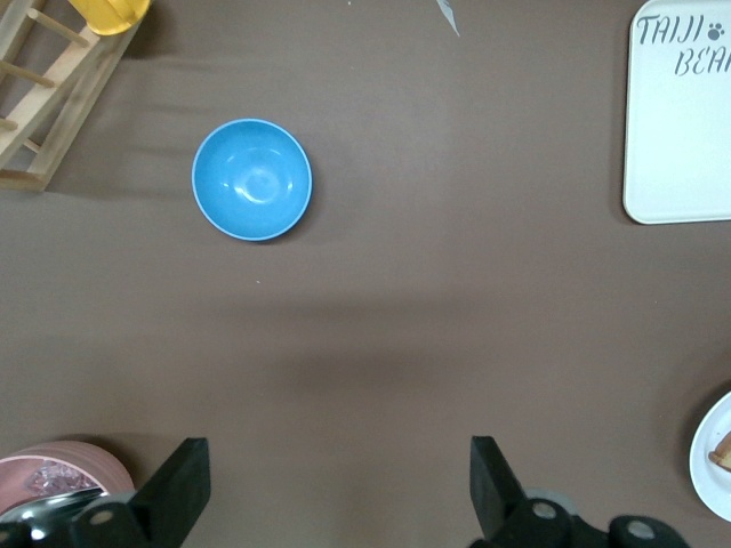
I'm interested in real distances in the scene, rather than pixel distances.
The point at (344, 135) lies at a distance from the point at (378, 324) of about 24.4 centimetres.
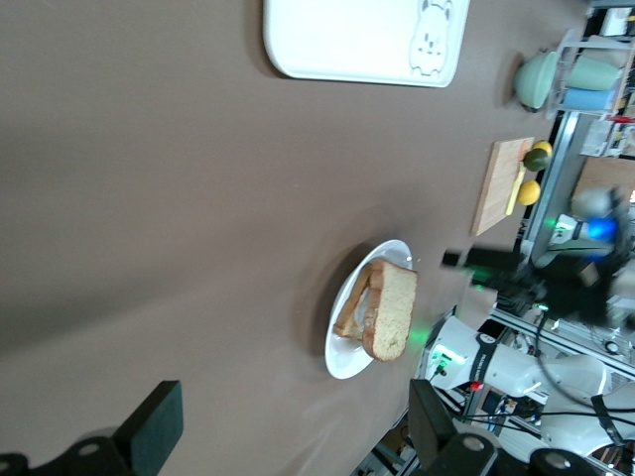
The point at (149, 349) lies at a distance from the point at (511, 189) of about 107.8 centimetres.
